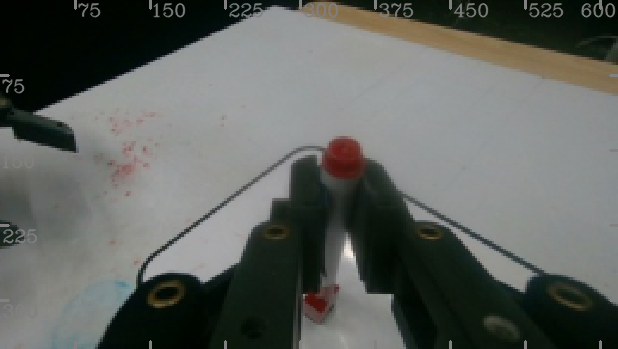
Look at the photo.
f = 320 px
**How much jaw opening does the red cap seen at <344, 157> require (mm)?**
Around 11 millimeters.

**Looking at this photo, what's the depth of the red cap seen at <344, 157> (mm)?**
Around 87 millimeters.

